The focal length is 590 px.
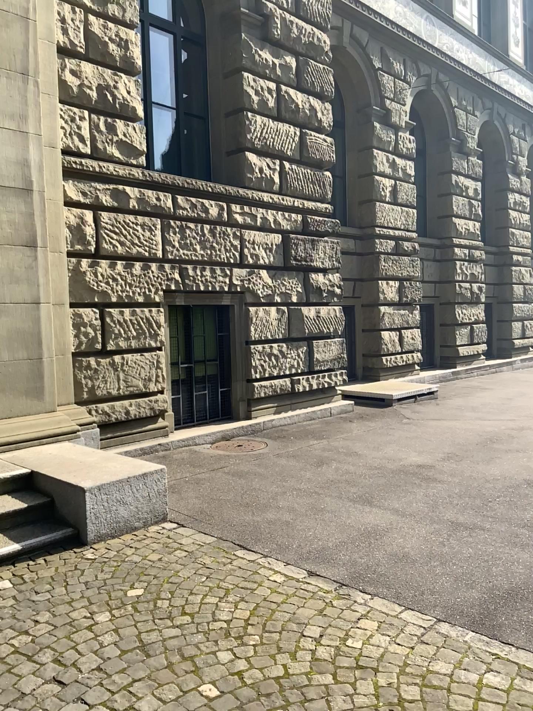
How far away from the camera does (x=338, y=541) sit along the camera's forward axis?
12.8ft

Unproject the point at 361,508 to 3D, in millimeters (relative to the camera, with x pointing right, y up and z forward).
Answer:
(725, -1218, 4500)

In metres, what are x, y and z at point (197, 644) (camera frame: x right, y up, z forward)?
(-0.32, -1.37, 2.74)

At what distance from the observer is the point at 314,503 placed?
15.2 feet

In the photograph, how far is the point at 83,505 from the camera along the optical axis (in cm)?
402

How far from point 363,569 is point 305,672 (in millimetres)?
1068

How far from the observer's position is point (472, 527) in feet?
13.5

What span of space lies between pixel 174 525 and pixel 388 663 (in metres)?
2.16

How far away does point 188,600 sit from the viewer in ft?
10.4

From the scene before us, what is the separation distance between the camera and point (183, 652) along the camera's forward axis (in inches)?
106

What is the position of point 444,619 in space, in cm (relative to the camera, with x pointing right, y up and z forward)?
(89, -135, 295)

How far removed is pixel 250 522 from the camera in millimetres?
4270

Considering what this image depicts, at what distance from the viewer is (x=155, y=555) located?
377 centimetres

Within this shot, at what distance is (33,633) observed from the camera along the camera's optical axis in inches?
114

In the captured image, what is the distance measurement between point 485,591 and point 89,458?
298 centimetres
